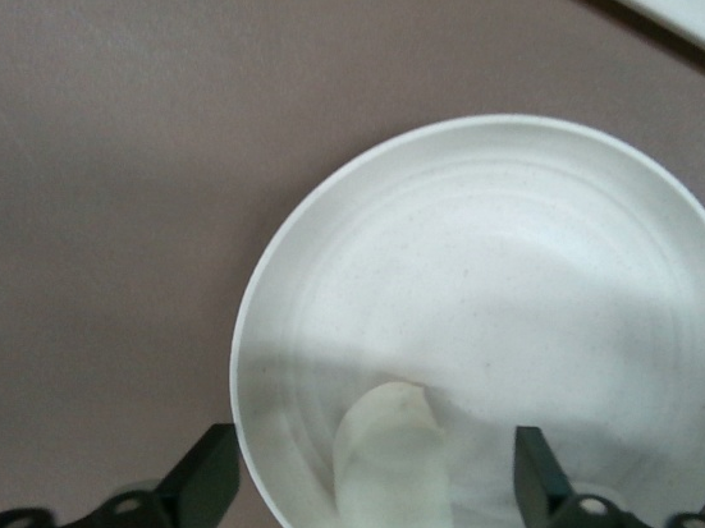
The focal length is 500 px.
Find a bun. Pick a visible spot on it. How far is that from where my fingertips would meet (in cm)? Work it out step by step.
Where the fingertips would meet: at (375, 457), depth ≈ 16.4 cm
Bun: at (392, 489), depth ≈ 17.7 cm
Forward = object depth - fingertip depth = 17.7 - 16.4 = 1.3 cm
Right of the fingertips ≈ 0.5 cm
Down from the fingertips ≈ 1.6 cm
Total distance = √(forward² + right² + down²) = √(1.3² + 0.5² + 1.6²) = 2.1 cm
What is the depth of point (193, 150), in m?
0.191
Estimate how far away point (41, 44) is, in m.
0.182
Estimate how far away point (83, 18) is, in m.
0.181
